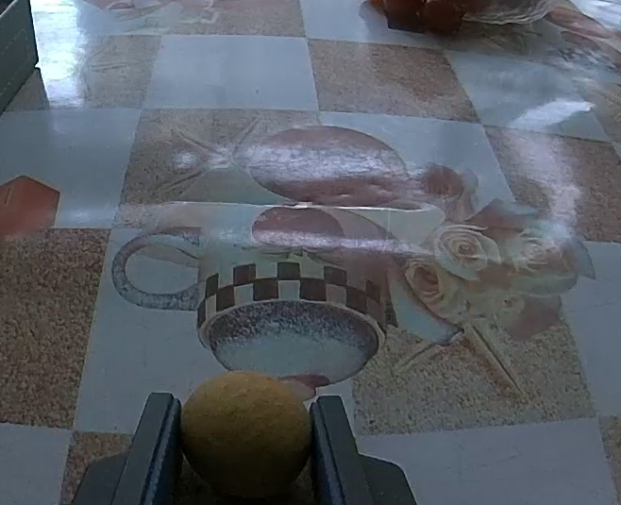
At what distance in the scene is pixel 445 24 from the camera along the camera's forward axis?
27.7 centimetres

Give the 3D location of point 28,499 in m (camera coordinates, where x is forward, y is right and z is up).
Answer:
(0.108, -0.060, -0.054)

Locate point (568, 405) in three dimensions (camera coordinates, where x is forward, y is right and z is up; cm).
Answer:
(14.1, 7.0, -4.0)

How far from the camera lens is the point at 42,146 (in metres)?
0.19

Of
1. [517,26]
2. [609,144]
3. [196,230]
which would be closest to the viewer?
[196,230]

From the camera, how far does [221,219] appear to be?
172mm

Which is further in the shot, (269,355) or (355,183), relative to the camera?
(355,183)

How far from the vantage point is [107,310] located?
14.6 centimetres

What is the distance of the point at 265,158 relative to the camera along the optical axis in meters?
0.20

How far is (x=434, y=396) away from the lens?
14.0cm

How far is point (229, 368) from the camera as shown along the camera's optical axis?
0.14m

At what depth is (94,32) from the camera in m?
0.25

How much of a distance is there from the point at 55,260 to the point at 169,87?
0.10 m

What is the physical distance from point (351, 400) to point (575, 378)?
6.5cm

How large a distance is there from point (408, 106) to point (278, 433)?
159 mm

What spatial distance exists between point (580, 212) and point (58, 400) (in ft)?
0.59

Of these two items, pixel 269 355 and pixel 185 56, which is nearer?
pixel 269 355

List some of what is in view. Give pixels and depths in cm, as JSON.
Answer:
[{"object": "yellow-green fruit", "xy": [246, 444], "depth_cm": 10.4}, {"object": "table", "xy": [478, 451], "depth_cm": 13.1}]
